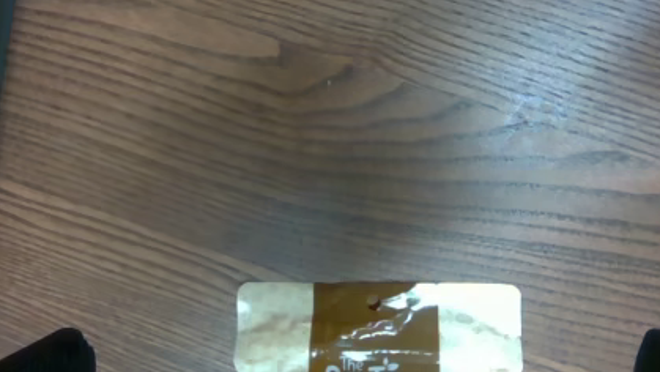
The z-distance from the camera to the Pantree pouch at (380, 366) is 27cm.
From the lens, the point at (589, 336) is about 27cm away.
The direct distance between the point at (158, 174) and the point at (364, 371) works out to 16cm.
